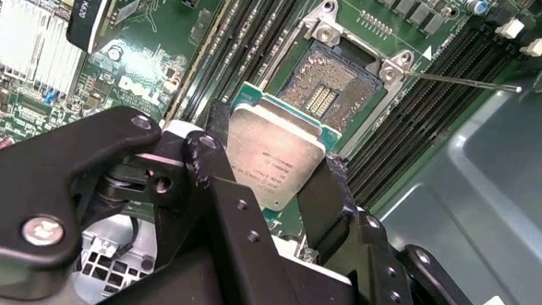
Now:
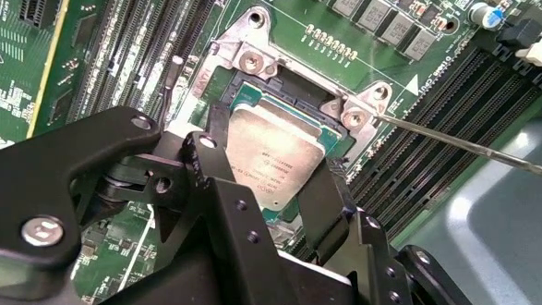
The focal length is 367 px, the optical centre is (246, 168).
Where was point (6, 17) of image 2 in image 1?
[166, 1]
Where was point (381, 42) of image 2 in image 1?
[408, 23]
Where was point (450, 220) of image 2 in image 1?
[452, 153]
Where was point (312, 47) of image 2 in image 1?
[363, 25]
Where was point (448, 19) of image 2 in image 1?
[452, 9]
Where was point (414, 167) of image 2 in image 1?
[427, 112]
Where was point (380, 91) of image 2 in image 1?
[406, 56]
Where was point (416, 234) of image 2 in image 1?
[426, 164]
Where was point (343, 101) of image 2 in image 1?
[382, 62]
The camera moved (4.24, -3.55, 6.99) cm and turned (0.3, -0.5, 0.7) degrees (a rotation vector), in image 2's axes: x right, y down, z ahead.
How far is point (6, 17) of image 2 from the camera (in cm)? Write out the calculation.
Same point in image 1: (166, 1)
Lens distortion: small
Without the rotation = (166, 1) rotated by (-0.3, 0.5, -0.7) degrees = (168, 5)
Shift in x = 168 - 6 = 162 px
Pixels from centre = 168 - 246 = -78 px
Depth = (focal length * move right - pixels from centre * move ahead) / shift = (367 * 4.24 - (-78) * 6.99) / 162 = (1556.08 - (-545.22)) / 162 = 2101.3 / 162 = 13.0 cm
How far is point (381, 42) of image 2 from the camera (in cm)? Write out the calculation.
Same point in image 1: (408, 23)
Lens distortion: small
Without the rotation = (408, 23) rotated by (-0.3, 0.5, -0.7) degrees = (410, 23)
Shift in x = 410 - 381 = 29 px
Pixels from centre = 410 - 246 = 164 px
Depth = (focal length * move right - pixels from centre * move ahead) / shift = (367 * 4.24 - 164 * 6.99) / 29 = (1556.08 - 1146.36) / 29 = 409.72 / 29 = 14.1 cm
